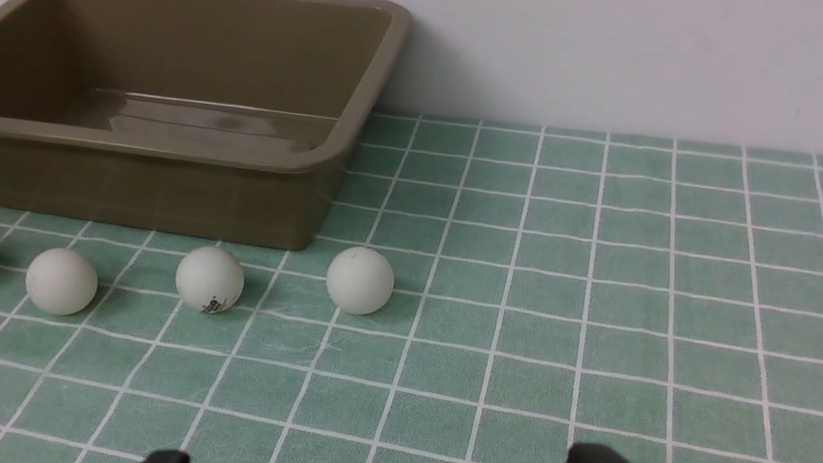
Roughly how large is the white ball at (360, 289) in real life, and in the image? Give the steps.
True span ≈ 4.0 cm
Endpoints: (360, 247), (360, 314)
Span in the image = 314 - 247 = 67 px
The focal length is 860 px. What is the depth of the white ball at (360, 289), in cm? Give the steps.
Distance = focal length * true span / span in the image = 860 * 4.0 / 67 = 51.3 cm
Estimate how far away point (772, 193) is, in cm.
59.9
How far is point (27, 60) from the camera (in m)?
0.664
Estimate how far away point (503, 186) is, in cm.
61.7
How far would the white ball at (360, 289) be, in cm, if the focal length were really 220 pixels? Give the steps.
Distance = focal length * true span / span in the image = 220 * 4.0 / 67 = 13.1 cm
